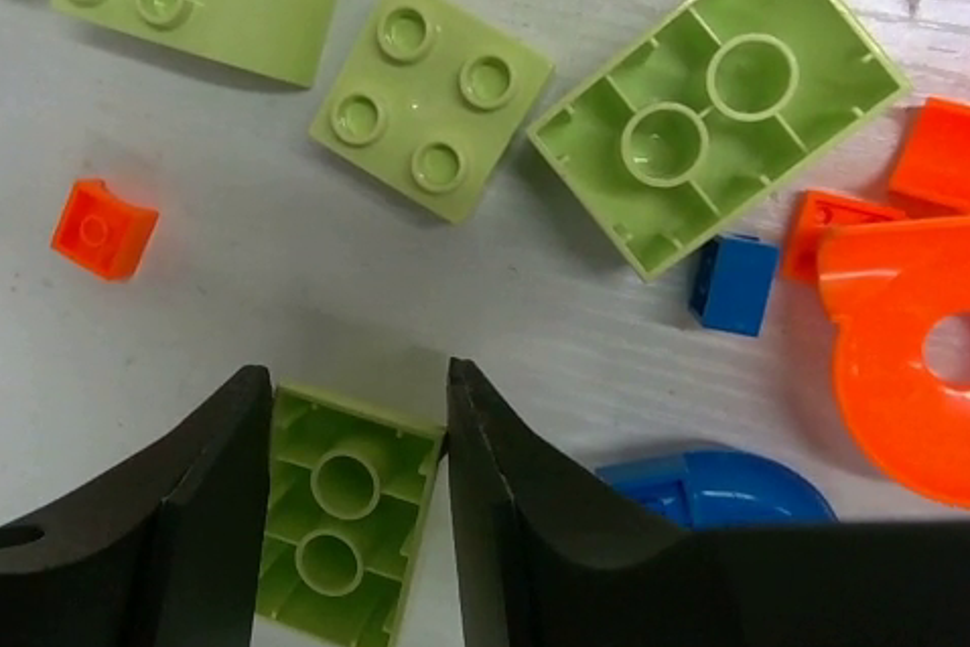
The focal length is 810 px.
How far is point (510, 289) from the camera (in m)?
0.15
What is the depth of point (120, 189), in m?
0.17
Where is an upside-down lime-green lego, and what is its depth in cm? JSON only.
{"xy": [341, 546], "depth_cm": 14.4}
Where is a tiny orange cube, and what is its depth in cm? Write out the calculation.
Pixel: (104, 226)
Edges: (63, 210), (144, 250)
Size in pixels = sqrt((144 - 63)^2 + (250 - 210)^2) = 90 px
Physical size: about 1.8 cm
Distance = focal length * physical size / size in pixels = 810 * 1.8 / 90 = 16.2 cm
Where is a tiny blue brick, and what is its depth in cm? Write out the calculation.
Pixel: (735, 284)
Edges: (719, 330), (744, 236)
Size in pixels = sqrt((744 - 719)^2 + (330 - 236)^2) = 97 px
Physical size: about 1.6 cm
Distance = focal length * physical size / size in pixels = 810 * 1.6 / 97 = 13.4 cm
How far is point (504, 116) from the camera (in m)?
0.13
